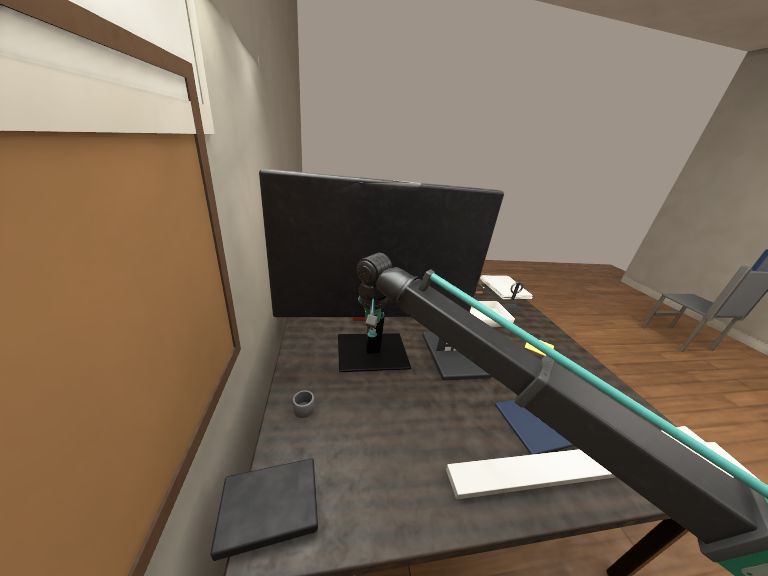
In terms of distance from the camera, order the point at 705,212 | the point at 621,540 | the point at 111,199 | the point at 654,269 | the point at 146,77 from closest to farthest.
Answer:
the point at 111,199
the point at 146,77
the point at 621,540
the point at 705,212
the point at 654,269

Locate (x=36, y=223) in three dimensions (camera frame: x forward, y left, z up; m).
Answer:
(0.287, 0.358, 0.067)

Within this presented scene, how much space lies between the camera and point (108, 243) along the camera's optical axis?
381mm

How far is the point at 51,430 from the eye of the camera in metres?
0.306

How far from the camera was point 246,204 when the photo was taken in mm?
1038

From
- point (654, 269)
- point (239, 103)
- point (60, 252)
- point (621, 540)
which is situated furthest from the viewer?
point (654, 269)

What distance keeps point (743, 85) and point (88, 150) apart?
224.34 inches

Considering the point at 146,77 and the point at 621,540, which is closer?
the point at 146,77

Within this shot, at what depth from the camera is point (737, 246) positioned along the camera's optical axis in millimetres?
3200

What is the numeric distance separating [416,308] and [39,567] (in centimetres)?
58.1

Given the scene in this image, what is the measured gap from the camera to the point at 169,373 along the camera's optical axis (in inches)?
20.92

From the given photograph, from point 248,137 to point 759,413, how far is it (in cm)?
396.5

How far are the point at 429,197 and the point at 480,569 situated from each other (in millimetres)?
1558

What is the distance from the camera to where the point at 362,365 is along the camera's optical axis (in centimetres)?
113.9

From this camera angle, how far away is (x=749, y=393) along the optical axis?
2.388 metres

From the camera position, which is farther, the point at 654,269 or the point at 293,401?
the point at 654,269

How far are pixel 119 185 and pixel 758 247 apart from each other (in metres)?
5.203

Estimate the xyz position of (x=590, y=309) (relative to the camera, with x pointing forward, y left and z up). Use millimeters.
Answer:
(3478, -2579, -269)

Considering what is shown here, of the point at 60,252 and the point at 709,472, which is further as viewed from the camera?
the point at 709,472

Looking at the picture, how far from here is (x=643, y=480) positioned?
0.418 meters

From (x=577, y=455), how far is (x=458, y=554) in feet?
1.591

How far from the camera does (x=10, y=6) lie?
0.256 m

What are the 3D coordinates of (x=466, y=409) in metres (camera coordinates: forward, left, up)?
(1.013, -0.300, -0.442)
